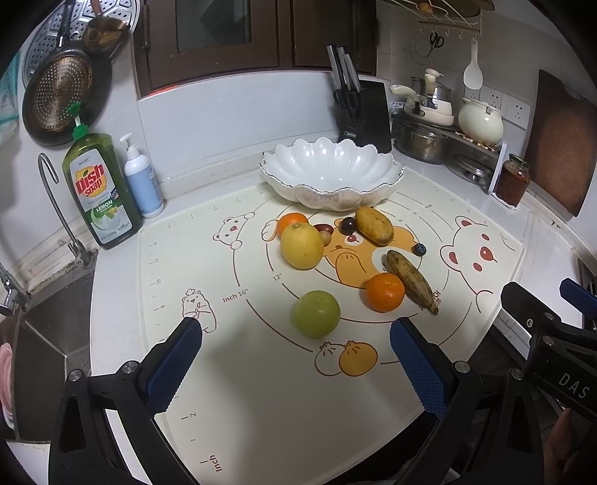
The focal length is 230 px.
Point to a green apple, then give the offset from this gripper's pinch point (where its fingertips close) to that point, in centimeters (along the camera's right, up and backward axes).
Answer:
[315, 314], offset (2.0, -2.4, -8.5)

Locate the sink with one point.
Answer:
(41, 335)

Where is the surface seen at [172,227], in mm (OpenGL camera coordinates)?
(-233, 49, -389)

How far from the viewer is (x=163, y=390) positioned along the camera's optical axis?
0.06 metres

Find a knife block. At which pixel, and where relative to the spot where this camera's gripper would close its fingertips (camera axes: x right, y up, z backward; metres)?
[364, 112], offset (0.176, 0.397, -0.360)

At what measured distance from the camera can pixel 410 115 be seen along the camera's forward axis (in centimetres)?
57.1

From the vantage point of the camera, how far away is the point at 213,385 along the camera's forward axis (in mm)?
194

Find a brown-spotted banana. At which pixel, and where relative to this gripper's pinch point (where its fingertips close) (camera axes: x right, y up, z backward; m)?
(410, 281), offset (0.141, 0.001, -0.125)

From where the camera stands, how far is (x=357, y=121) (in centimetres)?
52.5

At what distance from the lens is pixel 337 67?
0.43 m

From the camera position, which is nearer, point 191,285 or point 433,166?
point 191,285

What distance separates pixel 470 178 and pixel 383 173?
0.39 meters

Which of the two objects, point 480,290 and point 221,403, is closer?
point 221,403

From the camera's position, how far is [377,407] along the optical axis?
173mm

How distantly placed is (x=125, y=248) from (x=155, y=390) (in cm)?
41.0

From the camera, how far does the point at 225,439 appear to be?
0.506ft

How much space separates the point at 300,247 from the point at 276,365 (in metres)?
0.14

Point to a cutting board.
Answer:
(563, 141)

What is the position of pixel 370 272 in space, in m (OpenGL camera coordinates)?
(0.101, -0.025, -0.299)

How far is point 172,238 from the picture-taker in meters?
0.36

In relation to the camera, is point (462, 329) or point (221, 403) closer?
point (221, 403)

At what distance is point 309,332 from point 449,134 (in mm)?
668

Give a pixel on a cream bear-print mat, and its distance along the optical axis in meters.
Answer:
[261,392], 0.192 meters
